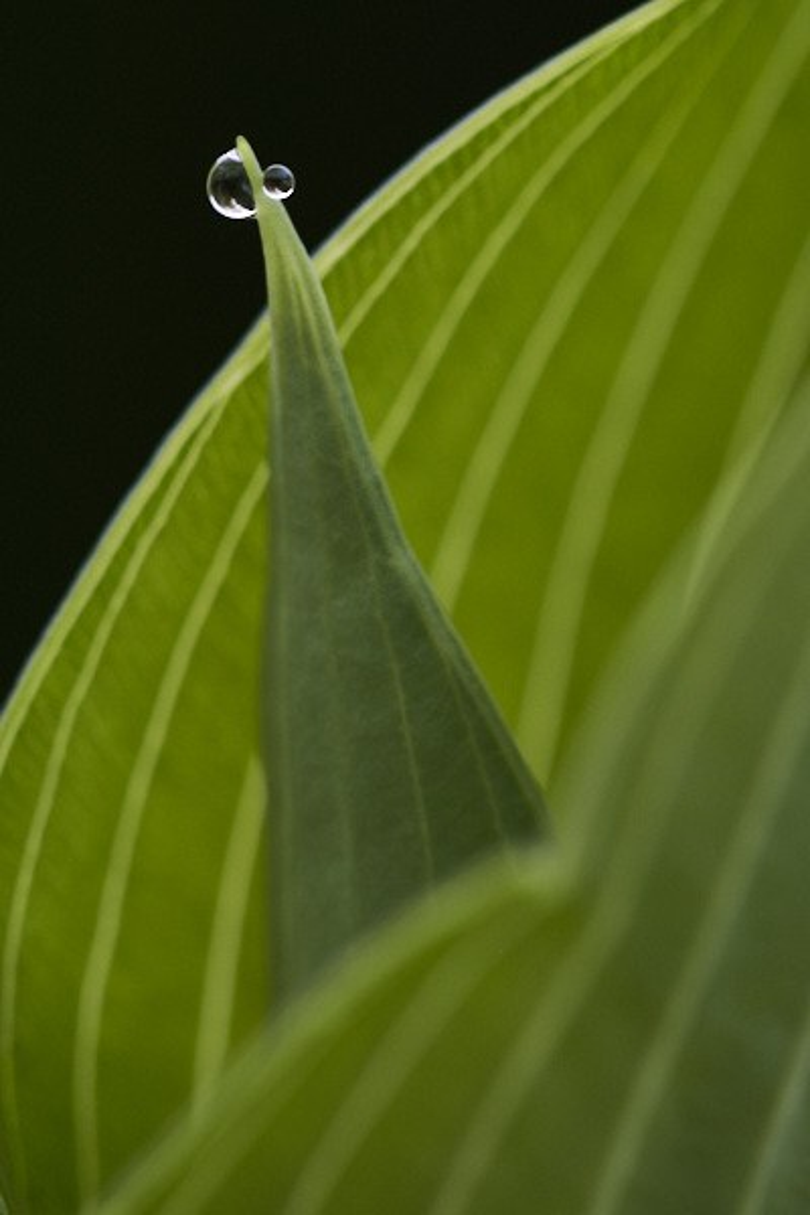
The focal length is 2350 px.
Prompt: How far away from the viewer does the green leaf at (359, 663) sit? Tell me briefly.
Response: The green leaf at (359, 663) appears at a camera distance of 13.5 centimeters.

